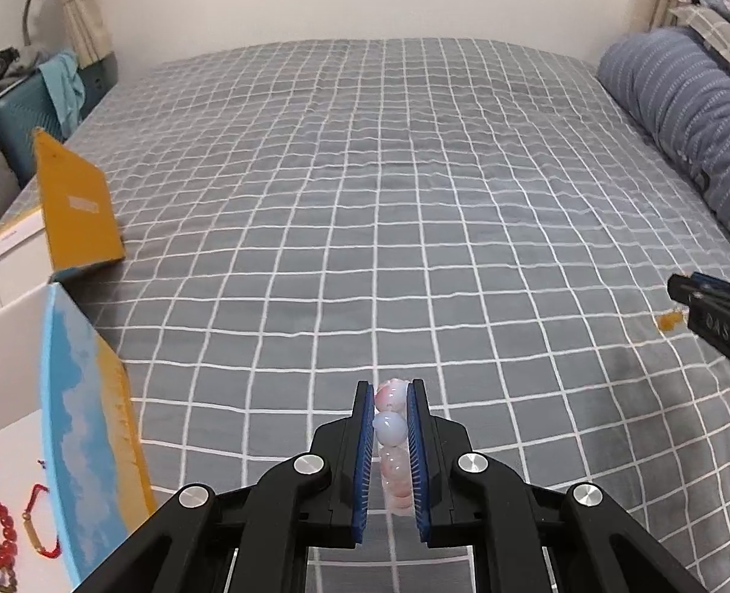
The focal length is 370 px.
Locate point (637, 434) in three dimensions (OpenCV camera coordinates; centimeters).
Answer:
(22.0, 11.2, 22.7)

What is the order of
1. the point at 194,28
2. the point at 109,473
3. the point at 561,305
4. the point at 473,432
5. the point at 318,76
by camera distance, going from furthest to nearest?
1. the point at 194,28
2. the point at 318,76
3. the point at 561,305
4. the point at 473,432
5. the point at 109,473

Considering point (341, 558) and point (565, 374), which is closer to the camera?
point (341, 558)

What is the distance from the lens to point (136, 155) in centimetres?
59.1

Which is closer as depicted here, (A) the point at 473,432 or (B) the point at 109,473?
(B) the point at 109,473

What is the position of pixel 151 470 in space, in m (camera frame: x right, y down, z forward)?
(-0.165, 0.130, 0.227)

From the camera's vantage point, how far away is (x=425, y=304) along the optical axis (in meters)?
0.33

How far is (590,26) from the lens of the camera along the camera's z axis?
2.418 ft

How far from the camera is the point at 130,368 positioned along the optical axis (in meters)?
0.28

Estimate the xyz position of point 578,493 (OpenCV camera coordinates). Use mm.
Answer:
(42, 40, 58)

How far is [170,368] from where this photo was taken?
0.933 ft

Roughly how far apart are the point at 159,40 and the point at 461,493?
130.6 cm

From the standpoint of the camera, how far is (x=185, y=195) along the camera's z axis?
0.48 m

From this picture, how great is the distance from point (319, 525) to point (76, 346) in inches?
9.38

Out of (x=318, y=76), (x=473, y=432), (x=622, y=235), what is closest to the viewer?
(x=473, y=432)

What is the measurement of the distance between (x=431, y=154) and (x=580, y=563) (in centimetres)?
54.7

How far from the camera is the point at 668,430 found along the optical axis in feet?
0.73

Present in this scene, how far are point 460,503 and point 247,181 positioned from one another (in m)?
0.51

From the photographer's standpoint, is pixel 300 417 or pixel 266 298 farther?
pixel 266 298

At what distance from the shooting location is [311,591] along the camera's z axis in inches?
7.05

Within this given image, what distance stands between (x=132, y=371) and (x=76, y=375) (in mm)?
102

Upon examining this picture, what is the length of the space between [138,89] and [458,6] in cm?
91.8

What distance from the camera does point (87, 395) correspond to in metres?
0.19
